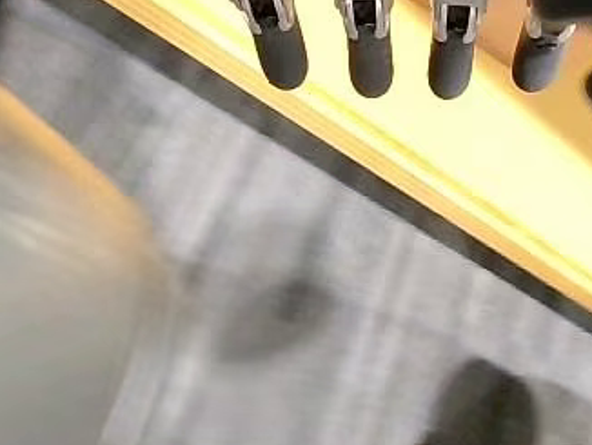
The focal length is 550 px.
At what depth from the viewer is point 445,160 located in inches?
19.83

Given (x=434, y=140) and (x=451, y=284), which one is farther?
(x=451, y=284)

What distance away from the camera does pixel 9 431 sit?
9.3 cm

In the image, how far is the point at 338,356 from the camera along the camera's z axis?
623mm

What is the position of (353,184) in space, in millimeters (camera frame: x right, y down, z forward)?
(70, -46, 647)

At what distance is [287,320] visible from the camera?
0.601 m

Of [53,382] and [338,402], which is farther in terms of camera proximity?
[338,402]

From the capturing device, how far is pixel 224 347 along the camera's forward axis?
570 millimetres

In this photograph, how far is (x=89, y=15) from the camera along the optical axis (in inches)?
21.43

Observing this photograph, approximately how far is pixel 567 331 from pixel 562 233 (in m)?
0.316

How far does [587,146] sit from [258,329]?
0.424m

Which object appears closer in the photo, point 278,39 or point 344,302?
point 278,39

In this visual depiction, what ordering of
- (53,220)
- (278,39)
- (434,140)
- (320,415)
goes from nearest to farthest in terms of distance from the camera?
(53,220) → (278,39) → (434,140) → (320,415)

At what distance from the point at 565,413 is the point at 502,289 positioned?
0.750 feet

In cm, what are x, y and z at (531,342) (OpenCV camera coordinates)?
(34.6, 17.9, 76.3)

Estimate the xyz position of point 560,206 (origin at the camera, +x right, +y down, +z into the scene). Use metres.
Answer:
(0.293, -0.017, 0.560)

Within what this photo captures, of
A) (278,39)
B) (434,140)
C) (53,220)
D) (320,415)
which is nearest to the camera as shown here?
(53,220)

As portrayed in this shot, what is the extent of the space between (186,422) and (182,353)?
0.206ft

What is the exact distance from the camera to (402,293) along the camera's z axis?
0.667 m

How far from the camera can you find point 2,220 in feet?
0.295

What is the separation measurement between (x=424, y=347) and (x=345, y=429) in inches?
5.41

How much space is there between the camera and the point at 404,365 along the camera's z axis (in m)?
0.661

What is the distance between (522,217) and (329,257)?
0.220m
